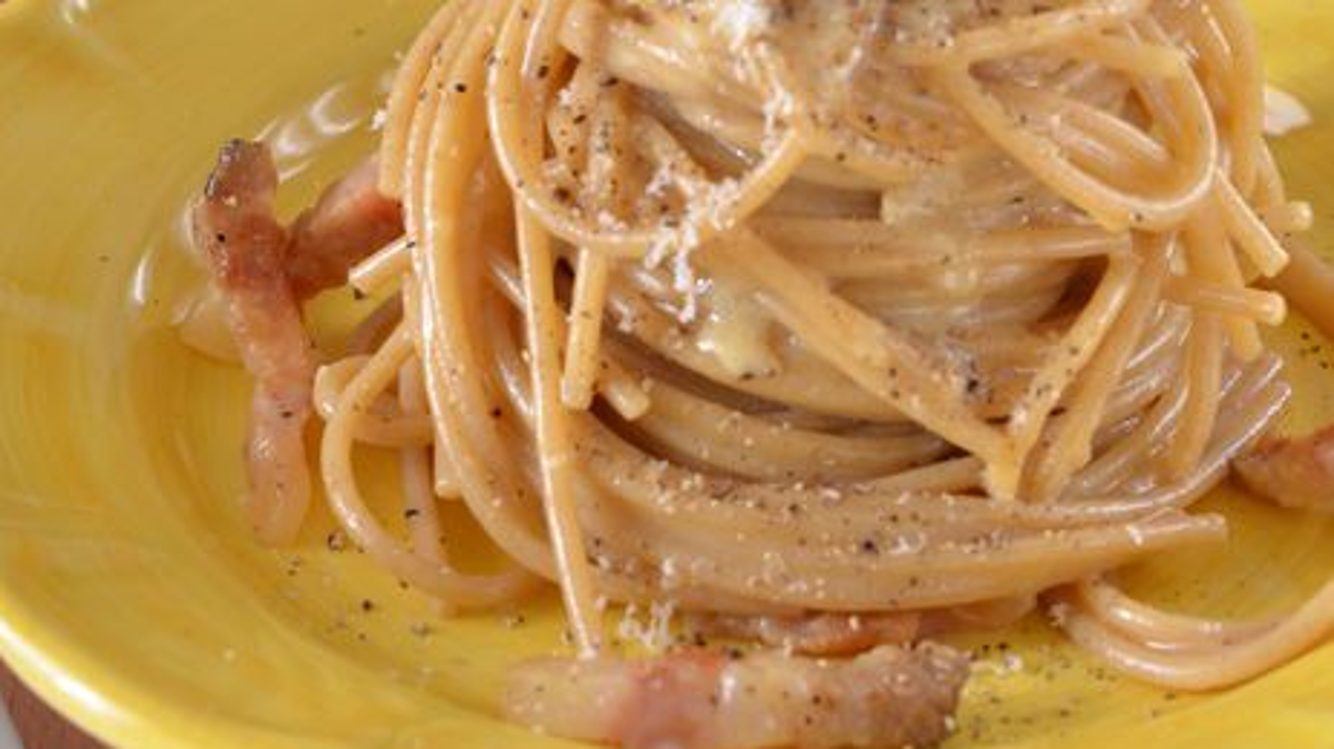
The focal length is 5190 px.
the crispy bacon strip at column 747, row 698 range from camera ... 0.542 m
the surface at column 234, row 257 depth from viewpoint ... 0.602 m
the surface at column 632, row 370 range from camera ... 0.588 m
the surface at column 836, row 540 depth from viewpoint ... 0.569 m
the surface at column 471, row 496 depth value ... 0.580 m
